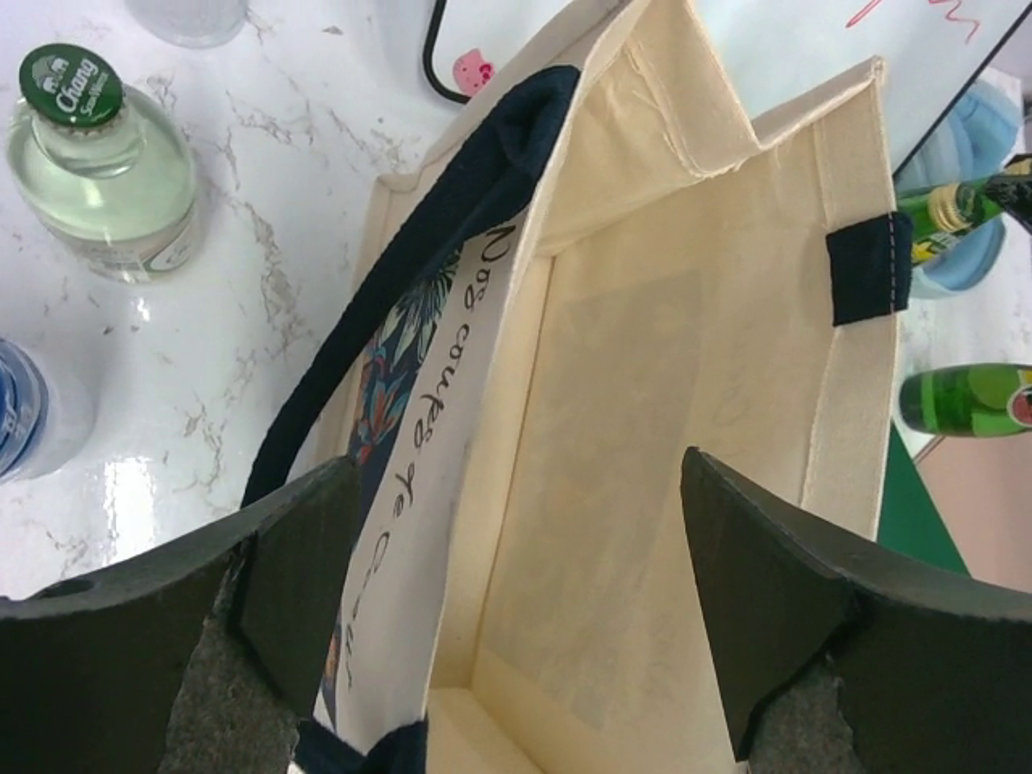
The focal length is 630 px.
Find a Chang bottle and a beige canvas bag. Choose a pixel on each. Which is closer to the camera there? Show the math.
Chang bottle: at (102, 165), depth ≈ 22.4 cm
Beige canvas bag: at (657, 326), depth ≈ 34.5 cm
Depths: 22.4 < 34.5
Closer to the camera: Chang bottle
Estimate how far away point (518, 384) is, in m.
0.442
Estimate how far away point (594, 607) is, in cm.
31.8
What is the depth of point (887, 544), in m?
0.522
